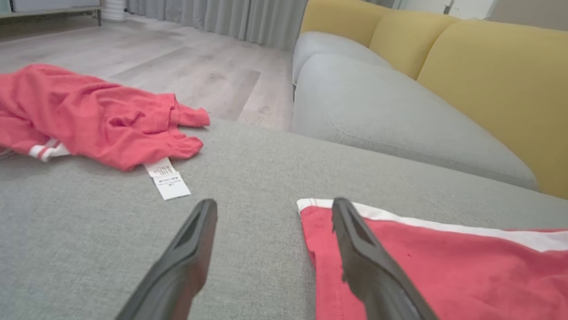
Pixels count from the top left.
(1) How far does the camera sit from the point at (296, 120)?
Solution: 115.2 cm.
(2) What is the distance between the camera and the point at (284, 40)?
Solution: 363.5 cm.
(3) Can you tell how far the point at (219, 72) is from the camera?
Solution: 211.4 cm.
